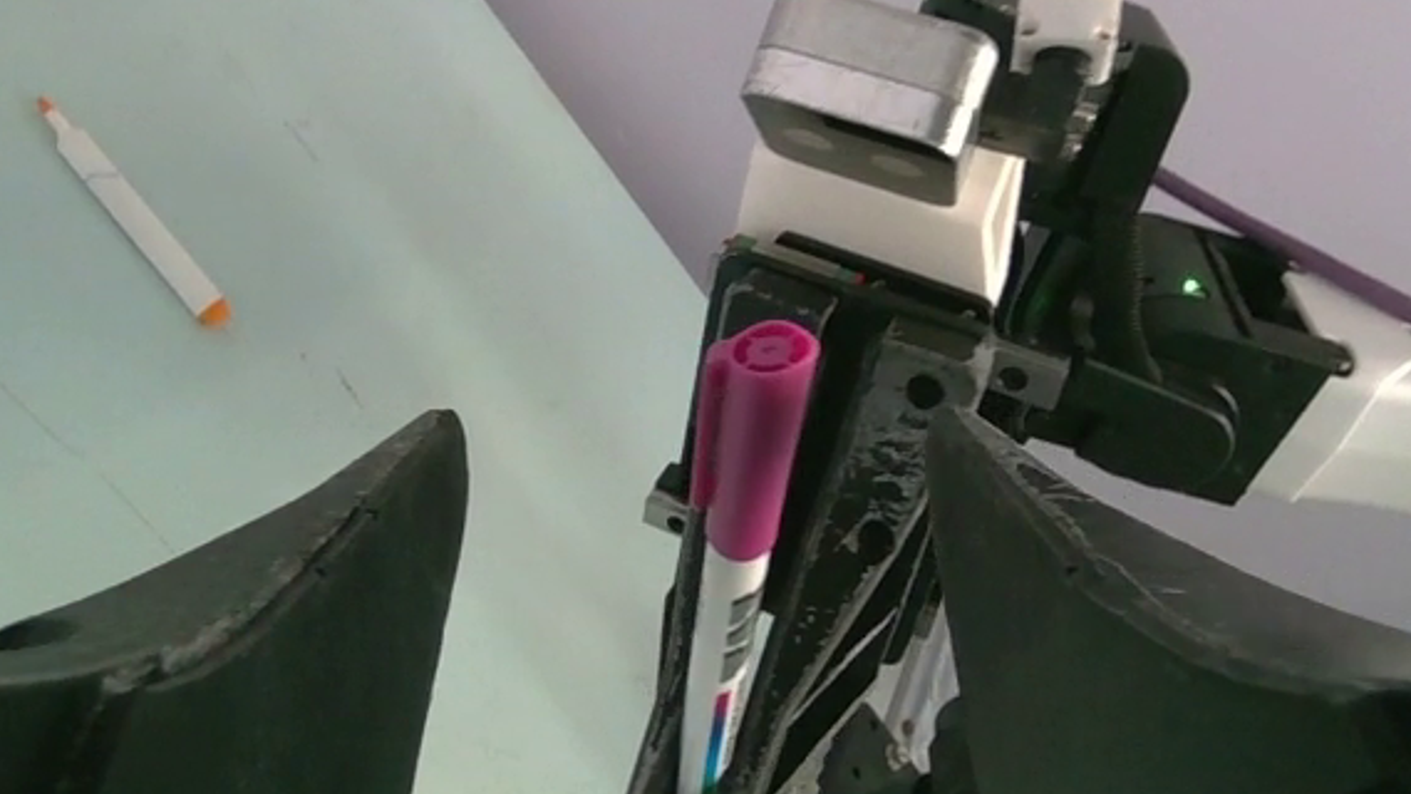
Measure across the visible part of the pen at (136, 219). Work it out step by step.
True span ≈ 11.5 cm
Endpoints: (37, 100), (222, 321)
Span in the image = √((222 − 37)² + (321 − 100)²) = 288 px
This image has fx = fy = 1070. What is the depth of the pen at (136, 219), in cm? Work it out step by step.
Distance from the camera = focal length × true span / span in the image = 1070 × 11.5 / 288 = 42.7 cm
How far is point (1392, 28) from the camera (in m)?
0.61
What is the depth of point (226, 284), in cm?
44.6
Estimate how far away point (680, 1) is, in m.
0.74
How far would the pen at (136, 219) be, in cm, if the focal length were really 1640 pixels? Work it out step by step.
Distance from the camera = focal length × true span / span in the image = 1640 × 11.5 / 288 = 65.5 cm
